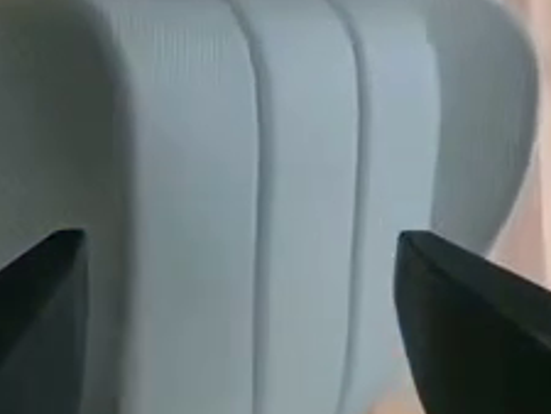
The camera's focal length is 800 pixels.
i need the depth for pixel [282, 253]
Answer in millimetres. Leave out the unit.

129

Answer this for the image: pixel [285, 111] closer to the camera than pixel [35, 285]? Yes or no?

no

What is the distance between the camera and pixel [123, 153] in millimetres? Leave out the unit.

107

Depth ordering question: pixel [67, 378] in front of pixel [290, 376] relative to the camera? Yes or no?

yes

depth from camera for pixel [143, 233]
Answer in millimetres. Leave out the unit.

109

